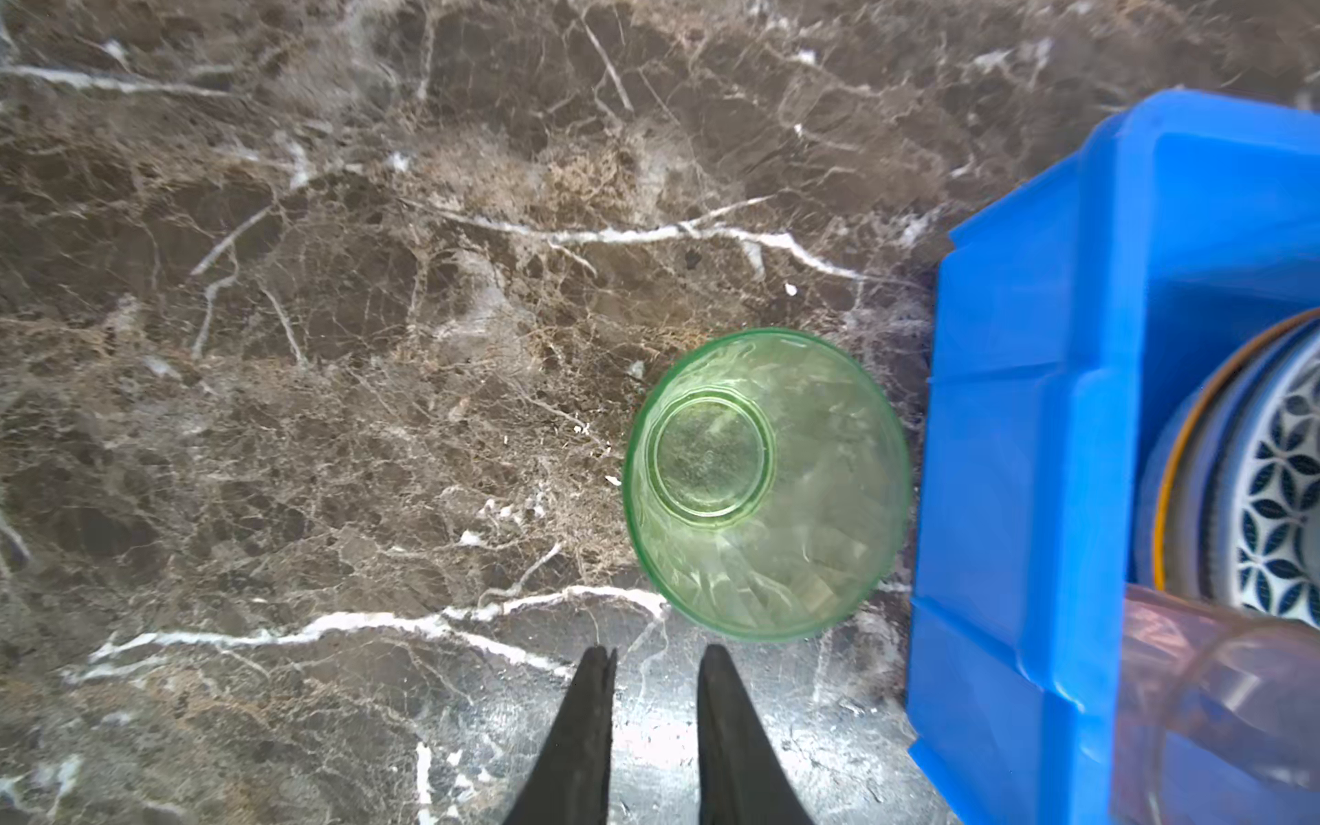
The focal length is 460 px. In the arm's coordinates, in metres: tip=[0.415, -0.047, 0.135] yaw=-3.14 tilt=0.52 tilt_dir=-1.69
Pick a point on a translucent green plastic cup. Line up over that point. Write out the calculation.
Translucent green plastic cup: at (767, 474)
Spot straight below the gripper: (630, 542)
Gap right in the picture ≈ 0.065 m
Gap up in the picture ≈ 0.030 m
Picture right, in the arm's axes = (cos(yaw), sin(yaw)) = (cos(-3.14), sin(-3.14)) = (-1.000, -0.002)
Picture up, in the arm's axes = (-sin(yaw), cos(yaw)) = (0.002, -1.000)
Move = gap right × picture right + gap up × picture up = 0.065 × (-1.000, -0.002) + 0.030 × (0.002, -1.000) = (-0.065, -0.030) m
New position = tip + move = (0.415, -0.047) + (-0.065, -0.030) = (0.350, -0.077) m
Length of the move = √((-0.065)² + (-0.030)²) = 0.072 m
Lined up to begin with (within 0.02 m)? 0.072 ≥ 0.02, so no
